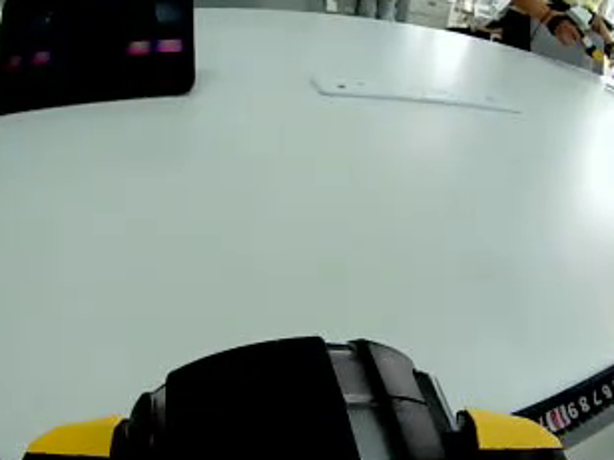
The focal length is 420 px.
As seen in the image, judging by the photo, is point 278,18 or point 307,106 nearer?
point 307,106

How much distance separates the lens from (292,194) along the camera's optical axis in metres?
0.298

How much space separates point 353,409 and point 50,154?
1.082ft

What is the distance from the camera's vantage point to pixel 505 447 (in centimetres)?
8.0

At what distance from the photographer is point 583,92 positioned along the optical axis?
84.0cm

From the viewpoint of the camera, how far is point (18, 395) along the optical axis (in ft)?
0.465

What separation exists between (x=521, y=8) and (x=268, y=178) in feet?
4.615

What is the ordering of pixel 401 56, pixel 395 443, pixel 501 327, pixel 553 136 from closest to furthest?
pixel 395 443
pixel 501 327
pixel 553 136
pixel 401 56

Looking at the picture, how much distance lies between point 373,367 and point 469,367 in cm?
13.7

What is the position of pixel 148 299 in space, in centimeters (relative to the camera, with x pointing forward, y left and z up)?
(20.1, 8.0, -3.5)

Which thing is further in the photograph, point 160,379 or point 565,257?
point 565,257

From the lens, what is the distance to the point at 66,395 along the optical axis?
0.149 m

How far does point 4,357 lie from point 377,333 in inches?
7.24

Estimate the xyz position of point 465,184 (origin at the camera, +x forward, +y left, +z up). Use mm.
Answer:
(346, -137, 40)

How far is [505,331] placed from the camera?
21.8 centimetres

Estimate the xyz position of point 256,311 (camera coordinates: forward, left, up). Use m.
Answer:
(0.209, 0.026, -0.041)

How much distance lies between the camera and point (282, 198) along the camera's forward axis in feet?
0.962

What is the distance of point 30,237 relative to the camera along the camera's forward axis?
0.220 metres

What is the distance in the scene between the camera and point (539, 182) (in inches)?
14.68

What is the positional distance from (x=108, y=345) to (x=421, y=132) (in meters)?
0.358

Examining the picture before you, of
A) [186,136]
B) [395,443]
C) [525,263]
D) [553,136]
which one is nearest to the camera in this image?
[395,443]

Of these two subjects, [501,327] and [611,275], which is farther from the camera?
[611,275]

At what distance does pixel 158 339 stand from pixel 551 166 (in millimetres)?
430
